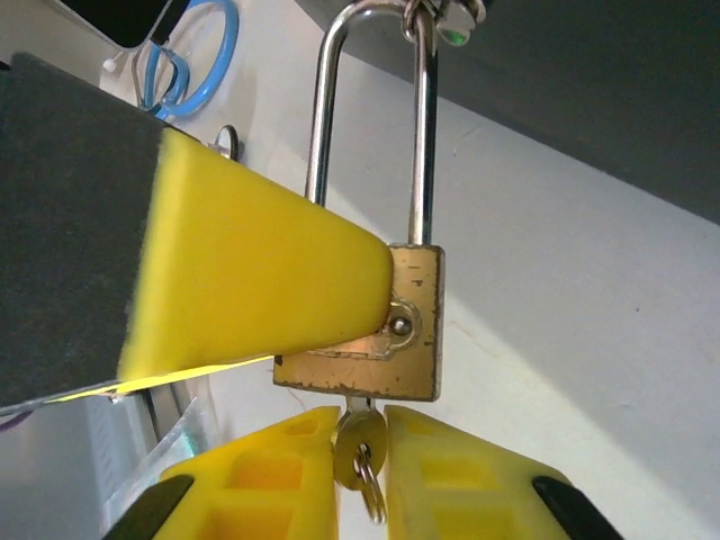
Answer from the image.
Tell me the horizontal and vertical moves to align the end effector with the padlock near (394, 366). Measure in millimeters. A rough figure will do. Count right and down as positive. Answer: 5, -25
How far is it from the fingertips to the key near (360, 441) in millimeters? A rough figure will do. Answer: 15
